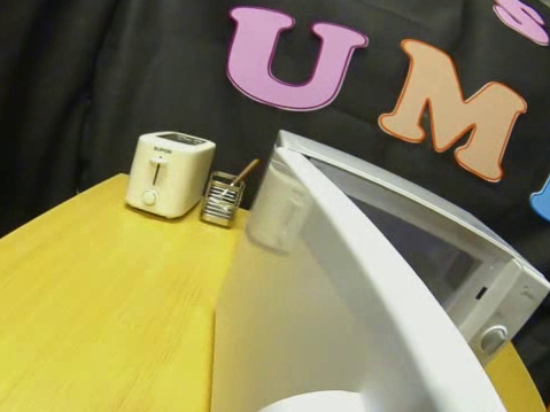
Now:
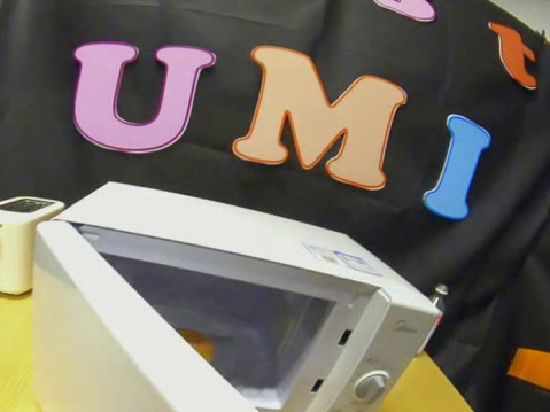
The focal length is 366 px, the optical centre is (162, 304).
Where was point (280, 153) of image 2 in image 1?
[418, 133]
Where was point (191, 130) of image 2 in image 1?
[340, 99]
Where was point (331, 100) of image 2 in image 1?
[465, 97]
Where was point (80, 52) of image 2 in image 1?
[237, 12]
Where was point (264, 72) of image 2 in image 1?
[411, 62]
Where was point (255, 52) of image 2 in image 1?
[404, 43]
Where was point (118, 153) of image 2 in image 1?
[269, 107]
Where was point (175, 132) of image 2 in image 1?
[326, 98]
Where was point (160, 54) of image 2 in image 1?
[316, 28]
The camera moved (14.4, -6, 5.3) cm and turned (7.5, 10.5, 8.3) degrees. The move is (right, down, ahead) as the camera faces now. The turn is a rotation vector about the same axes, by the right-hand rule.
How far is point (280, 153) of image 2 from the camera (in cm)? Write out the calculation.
In image 1: (418, 133)
Lens distortion: too large to triangulate
Depth by eye ≈ 68.3 cm
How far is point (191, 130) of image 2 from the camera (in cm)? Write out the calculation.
In image 1: (340, 99)
Lens distortion: too large to triangulate
Depth by eye ≈ 70.1 cm
